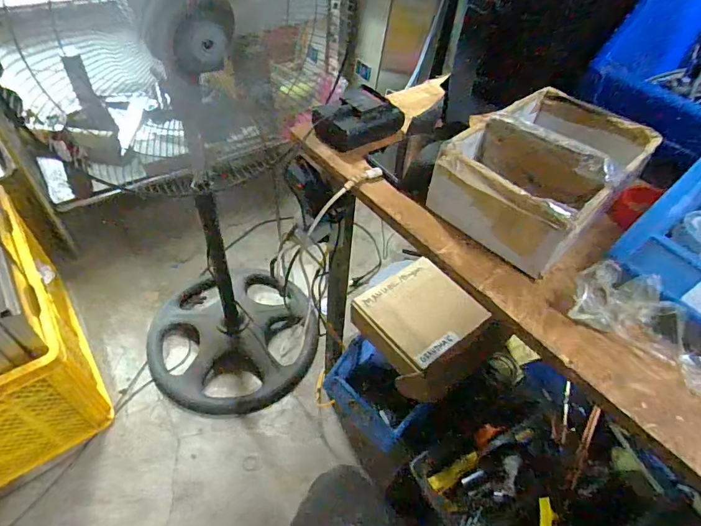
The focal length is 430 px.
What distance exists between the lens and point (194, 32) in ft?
1.768

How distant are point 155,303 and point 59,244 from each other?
15.61 inches

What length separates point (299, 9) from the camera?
1.464 metres

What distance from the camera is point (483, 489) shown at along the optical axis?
0.816 meters

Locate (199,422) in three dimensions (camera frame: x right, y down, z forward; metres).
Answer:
(-0.394, 0.415, 1.115)

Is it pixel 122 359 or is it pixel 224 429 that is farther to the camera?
pixel 122 359

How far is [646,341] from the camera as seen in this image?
37.2 cm

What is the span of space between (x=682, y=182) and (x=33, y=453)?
1.314 meters

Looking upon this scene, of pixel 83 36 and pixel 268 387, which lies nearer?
pixel 268 387

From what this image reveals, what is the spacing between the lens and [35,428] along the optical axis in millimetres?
956

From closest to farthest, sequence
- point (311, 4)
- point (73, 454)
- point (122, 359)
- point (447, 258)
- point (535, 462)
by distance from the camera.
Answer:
1. point (447, 258)
2. point (535, 462)
3. point (73, 454)
4. point (122, 359)
5. point (311, 4)

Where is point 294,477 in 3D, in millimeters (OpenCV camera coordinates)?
(-139, 531, 1059)

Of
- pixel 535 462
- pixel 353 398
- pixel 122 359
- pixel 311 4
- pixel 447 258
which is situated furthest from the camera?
pixel 311 4

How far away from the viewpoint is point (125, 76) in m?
1.630

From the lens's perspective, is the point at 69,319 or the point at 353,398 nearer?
the point at 353,398

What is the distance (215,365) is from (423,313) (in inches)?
25.79

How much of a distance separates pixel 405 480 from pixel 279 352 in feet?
1.737

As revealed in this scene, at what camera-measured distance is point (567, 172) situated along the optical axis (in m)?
0.421

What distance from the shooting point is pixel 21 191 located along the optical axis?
131.9cm

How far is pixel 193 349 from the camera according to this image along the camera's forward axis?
1.242 m

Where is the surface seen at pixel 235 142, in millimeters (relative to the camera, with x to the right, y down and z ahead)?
(-423, -442, 1572)

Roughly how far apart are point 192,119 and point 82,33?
0.474 m

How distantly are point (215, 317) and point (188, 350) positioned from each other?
122 millimetres
